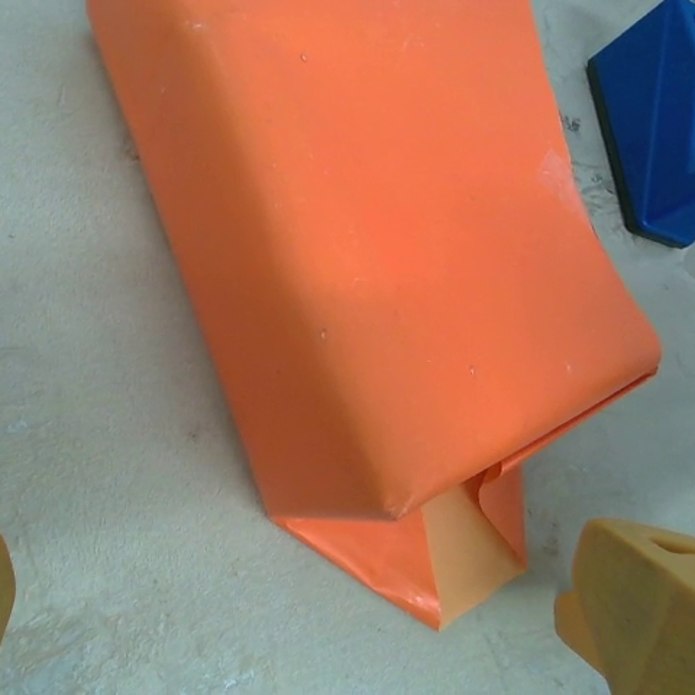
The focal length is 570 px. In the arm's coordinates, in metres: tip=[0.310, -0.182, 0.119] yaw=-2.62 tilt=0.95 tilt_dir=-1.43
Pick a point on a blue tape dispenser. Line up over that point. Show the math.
Blue tape dispenser: pixel (679, 118)
Where the gripper would land: (137, 563)
Gap right in the image: about 0.305 m
Gap up in the image: about 0.271 m
Image right, in the arm's axes = (cos(yaw), sin(yaw)) = (cos(-2.62), sin(-2.62)) = (-0.867, -0.498)
Image up, in the arm's axes = (-sin(yaw), cos(yaw)) = (0.498, -0.867)
Move = gap right * image right + gap up * image up = 0.305 * (-0.867, -0.498) + 0.271 * (0.498, -0.867) = (-0.129, -0.387) m
Target = tip + move = (0.310, -0.182) + (-0.129, -0.387) = (0.181, -0.569) m
Length of the move = sqrt((-0.129)^2 + (-0.387)^2) = 0.408 m
Lined up to begin with (within 0.02 m)? 0.408 >= 0.02, so no
